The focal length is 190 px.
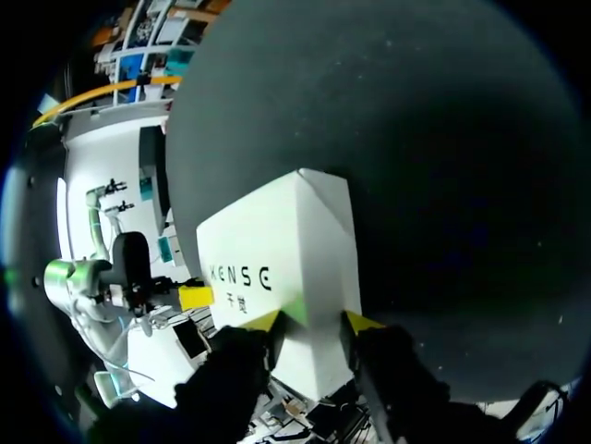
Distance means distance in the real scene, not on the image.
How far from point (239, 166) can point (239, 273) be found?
126 mm

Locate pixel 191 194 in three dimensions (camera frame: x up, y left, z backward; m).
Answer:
(0.092, 0.255, -0.357)

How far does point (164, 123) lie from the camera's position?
2203 millimetres

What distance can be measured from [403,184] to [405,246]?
3.6cm

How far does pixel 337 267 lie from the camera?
0.346 feet

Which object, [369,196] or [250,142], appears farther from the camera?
[250,142]

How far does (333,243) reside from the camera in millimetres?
104

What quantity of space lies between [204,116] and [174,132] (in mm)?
311

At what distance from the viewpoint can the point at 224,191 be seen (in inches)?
9.34

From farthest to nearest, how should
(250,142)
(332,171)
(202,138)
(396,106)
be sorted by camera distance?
(202,138), (250,142), (332,171), (396,106)

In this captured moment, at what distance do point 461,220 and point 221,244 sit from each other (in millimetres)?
179

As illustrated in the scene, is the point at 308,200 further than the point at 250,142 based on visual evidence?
No

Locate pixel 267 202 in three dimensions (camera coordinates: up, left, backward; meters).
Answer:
(0.020, 0.024, -0.109)

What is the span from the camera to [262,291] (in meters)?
0.120

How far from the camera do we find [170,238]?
220.9 centimetres

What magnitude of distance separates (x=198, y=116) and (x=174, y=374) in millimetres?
3708

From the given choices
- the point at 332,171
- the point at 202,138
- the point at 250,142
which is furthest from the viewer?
the point at 202,138

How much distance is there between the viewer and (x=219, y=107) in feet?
0.680

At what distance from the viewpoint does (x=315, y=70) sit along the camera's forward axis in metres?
0.106

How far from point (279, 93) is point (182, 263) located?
287.7cm

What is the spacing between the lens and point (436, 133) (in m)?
0.074

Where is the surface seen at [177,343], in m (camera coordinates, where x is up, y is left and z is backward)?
(-1.703, 2.110, -2.225)

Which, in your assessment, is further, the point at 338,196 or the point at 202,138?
the point at 202,138
